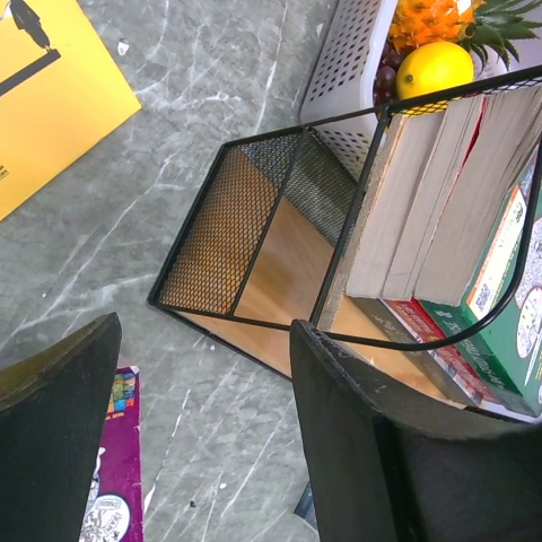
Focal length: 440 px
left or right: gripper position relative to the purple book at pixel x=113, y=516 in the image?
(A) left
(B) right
(B)
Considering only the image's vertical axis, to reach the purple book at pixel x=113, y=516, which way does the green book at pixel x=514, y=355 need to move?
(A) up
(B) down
(B)
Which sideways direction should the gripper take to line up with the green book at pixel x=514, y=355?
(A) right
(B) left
(A)
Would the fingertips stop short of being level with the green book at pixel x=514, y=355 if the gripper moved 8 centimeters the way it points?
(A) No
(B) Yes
(A)
